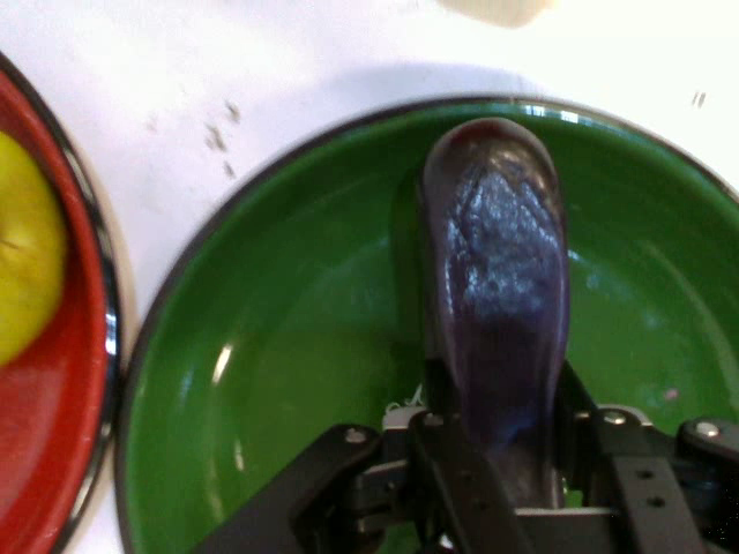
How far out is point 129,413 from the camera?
0.701 feet

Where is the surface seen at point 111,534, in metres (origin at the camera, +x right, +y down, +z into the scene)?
(-0.089, 0.089, 0.243)

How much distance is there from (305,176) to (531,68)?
94 mm

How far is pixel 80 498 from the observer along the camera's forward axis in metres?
0.212

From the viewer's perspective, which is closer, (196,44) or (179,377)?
(179,377)

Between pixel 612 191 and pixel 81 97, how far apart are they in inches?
7.41

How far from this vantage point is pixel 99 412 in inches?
8.38

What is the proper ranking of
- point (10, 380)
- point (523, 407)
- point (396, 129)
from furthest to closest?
1. point (10, 380)
2. point (396, 129)
3. point (523, 407)

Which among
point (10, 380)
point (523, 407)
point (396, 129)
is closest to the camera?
point (523, 407)

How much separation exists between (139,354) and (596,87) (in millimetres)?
180

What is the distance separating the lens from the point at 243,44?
0.832ft

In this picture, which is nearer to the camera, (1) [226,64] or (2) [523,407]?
(2) [523,407]

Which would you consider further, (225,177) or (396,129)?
(225,177)

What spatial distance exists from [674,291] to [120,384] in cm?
18.4

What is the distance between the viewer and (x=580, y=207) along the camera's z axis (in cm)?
23.9

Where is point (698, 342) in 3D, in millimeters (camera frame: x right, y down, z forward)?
(112, 23, 240)

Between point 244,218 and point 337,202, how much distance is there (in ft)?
0.114

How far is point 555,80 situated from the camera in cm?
25.0

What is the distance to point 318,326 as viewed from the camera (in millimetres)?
243

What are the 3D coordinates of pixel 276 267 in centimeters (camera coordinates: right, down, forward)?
(-3.2, -0.3, 23.8)

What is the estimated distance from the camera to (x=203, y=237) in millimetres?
212

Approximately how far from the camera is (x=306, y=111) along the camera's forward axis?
251mm

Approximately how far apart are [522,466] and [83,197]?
151mm
